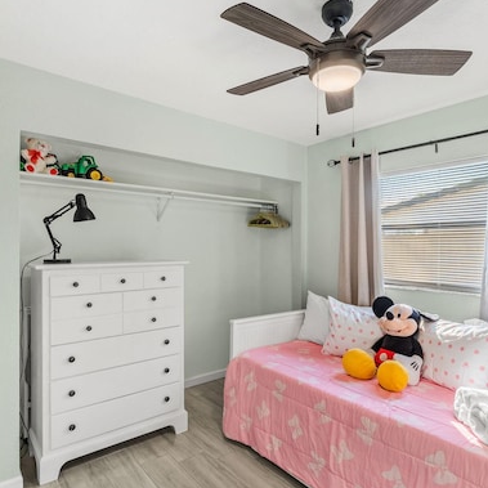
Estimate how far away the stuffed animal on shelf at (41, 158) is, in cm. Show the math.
Opposite edges: (20, 159), (58, 159)
Real span ≈ 24.6 cm
Apparent span = 58 - 20 = 38 px
Focal length ≈ 360 px
Depth = focal length × real span / apparent span = 360 × 24.6 / 38 = 233.1 cm
